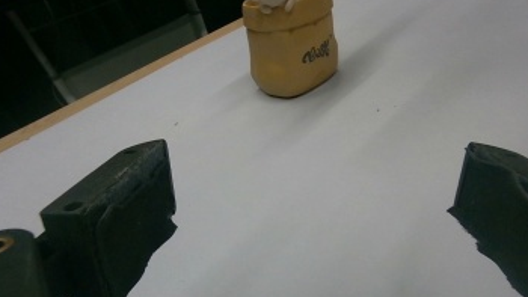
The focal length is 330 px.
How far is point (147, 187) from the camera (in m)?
0.081
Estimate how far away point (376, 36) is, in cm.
36.6
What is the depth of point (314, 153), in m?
0.230
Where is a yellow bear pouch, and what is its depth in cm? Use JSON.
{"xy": [290, 33], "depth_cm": 26.0}
